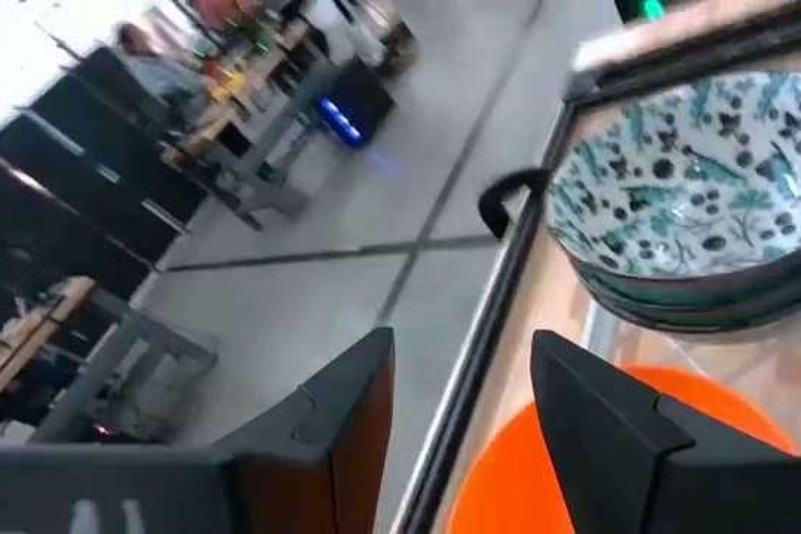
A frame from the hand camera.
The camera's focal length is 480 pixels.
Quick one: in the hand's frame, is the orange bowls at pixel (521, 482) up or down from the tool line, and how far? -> down by 3.6 in
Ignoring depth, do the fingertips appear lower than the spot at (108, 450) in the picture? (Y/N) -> N
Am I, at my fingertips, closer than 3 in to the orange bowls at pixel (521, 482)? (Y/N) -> N
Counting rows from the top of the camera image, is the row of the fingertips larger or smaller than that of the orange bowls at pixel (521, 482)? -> smaller
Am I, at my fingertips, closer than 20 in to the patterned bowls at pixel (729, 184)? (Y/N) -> Y
